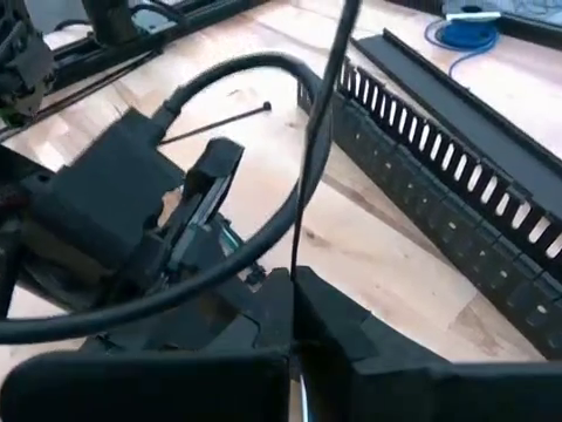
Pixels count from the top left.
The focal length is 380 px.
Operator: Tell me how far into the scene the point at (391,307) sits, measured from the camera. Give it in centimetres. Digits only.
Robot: 26
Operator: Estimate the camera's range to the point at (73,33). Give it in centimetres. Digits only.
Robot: 54
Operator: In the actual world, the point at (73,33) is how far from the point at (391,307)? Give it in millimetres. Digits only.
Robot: 581
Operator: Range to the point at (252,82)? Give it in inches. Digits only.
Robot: 18
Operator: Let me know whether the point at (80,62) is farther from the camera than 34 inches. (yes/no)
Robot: No
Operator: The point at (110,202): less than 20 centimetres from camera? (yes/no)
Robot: Yes
